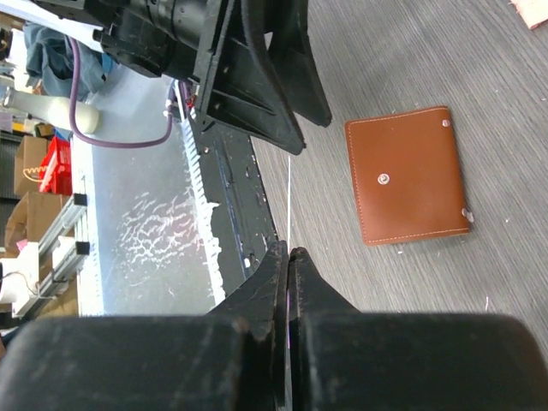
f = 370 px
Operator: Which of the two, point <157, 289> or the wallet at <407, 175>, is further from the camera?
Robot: point <157, 289>
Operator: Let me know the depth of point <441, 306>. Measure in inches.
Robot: 11.0 inches
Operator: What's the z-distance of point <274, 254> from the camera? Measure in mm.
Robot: 133 millimeters
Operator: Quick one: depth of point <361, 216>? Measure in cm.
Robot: 29.4 centimeters
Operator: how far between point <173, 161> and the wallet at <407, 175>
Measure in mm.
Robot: 407 millimeters
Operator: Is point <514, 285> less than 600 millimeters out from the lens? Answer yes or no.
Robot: yes
